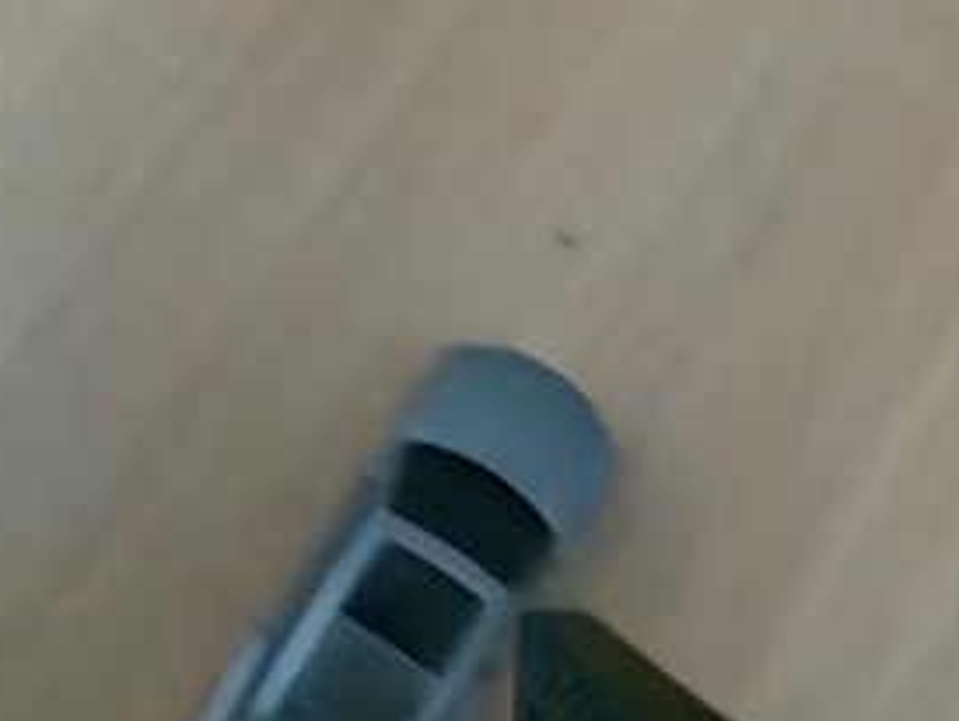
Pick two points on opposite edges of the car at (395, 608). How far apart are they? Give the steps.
Real size ≈ 2.4 cm
Opposite edges: (313, 554), (494, 674)
Size in the image = sqrt((494 - 313)^2 + (674 - 554)^2) = 217 px
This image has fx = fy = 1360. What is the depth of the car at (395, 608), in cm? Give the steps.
Depth = focal length * real size / size in the image = 1360 * 2.4 / 217 = 15.0 cm
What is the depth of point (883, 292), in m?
0.187
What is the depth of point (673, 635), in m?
0.172
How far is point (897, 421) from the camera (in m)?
0.181
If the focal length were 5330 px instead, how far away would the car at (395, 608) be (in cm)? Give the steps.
Depth = focal length * real size / size in the image = 5330 * 2.4 / 217 = 58.9 cm
